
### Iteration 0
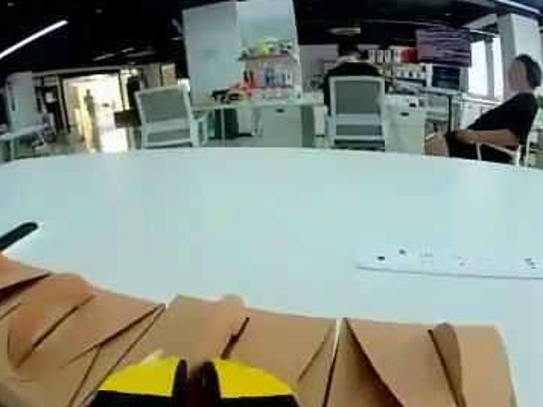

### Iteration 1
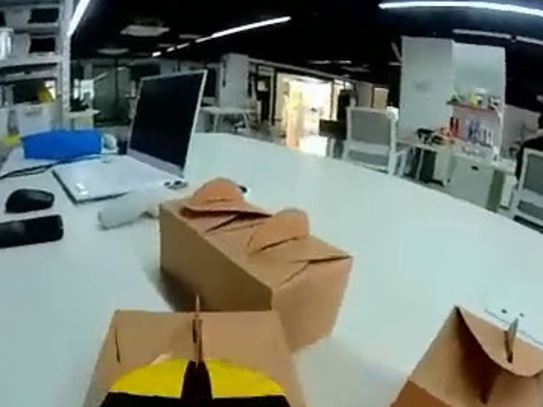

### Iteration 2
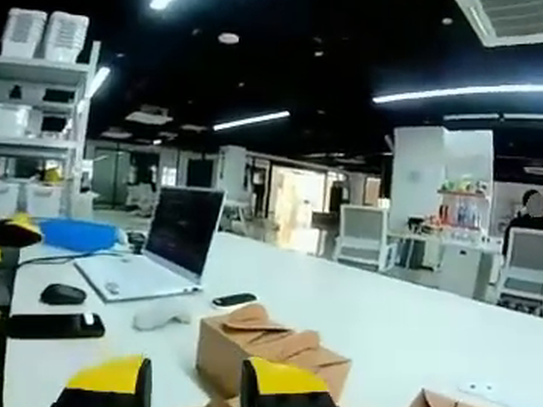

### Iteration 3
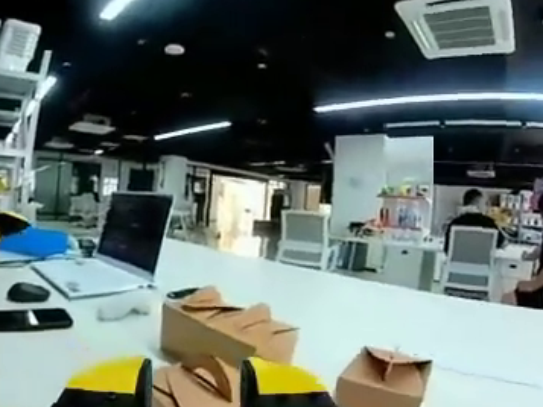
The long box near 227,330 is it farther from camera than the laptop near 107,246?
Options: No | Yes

No

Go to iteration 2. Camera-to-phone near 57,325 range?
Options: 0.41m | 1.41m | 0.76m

0.41m

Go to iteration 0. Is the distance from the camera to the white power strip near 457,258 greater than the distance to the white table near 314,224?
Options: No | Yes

No

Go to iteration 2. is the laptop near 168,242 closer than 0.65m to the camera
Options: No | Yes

No

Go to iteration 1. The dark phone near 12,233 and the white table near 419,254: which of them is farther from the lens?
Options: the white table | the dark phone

the white table

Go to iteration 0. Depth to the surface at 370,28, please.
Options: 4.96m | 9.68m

4.96m

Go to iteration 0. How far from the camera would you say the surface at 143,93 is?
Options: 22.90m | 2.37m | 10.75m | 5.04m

2.37m

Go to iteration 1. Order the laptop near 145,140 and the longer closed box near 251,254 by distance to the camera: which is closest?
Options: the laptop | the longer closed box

the longer closed box

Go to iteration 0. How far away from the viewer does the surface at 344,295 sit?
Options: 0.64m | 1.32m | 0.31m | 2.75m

0.31m

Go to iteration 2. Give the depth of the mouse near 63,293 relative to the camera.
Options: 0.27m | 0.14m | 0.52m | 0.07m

0.52m

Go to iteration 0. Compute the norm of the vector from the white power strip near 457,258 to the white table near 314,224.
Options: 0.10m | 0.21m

0.21m

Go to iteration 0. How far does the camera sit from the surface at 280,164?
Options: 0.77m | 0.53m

0.77m

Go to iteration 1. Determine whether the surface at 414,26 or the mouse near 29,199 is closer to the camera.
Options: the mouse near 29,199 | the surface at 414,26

the mouse near 29,199

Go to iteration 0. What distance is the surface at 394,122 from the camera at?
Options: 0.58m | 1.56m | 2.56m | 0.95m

2.56m

